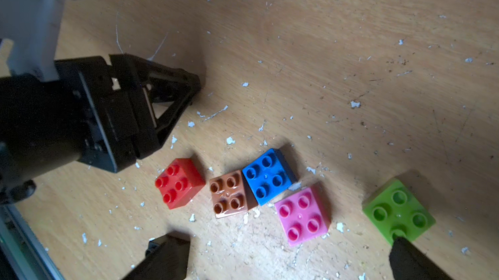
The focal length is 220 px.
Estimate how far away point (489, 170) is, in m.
0.149
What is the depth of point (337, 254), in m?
0.171
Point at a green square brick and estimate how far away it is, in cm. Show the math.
Pixel: (398, 211)
Opposite edges: (378, 229), (416, 198)
Span in pixels = sqrt((416 - 378)**2 + (229 - 198)**2) = 49 px
True span ~ 3.1 cm
Distance from the camera = focal length * true span / span in pixels = 220 * 3.1 / 49 = 13.9 cm
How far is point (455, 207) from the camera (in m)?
0.152
